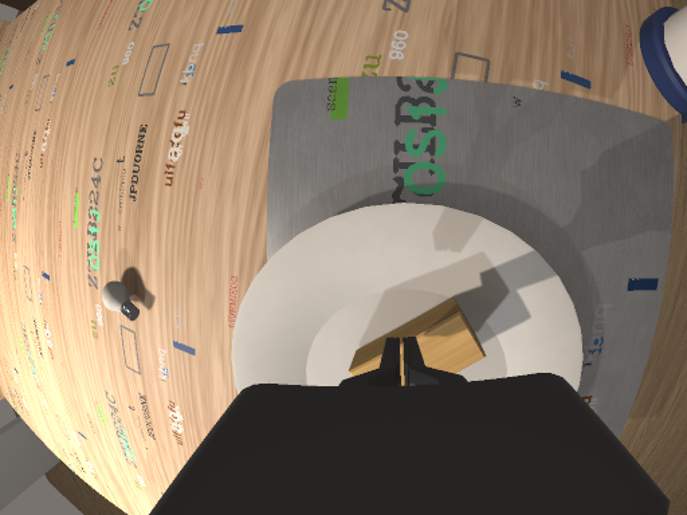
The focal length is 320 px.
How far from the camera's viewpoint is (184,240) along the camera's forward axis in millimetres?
206

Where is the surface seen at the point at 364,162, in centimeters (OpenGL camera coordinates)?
(1.1, 5.2, -17.3)

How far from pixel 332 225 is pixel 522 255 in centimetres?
10.1

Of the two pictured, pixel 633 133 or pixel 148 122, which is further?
pixel 148 122

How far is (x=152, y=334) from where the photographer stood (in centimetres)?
22.8

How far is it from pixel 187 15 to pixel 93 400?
39.8cm

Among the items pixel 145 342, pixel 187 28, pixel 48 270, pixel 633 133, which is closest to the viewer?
pixel 633 133

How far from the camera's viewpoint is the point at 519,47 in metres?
0.142

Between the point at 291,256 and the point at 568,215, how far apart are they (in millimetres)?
161

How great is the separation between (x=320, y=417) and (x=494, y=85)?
0.598ft

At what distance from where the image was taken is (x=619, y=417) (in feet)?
0.529

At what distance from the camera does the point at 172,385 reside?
0.233 metres

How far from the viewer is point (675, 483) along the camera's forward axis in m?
0.886

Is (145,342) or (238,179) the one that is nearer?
(238,179)

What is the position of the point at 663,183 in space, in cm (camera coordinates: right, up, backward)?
(20.9, 5.0, -13.2)

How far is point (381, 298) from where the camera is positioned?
0.588ft

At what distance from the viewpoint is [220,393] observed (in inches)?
8.74
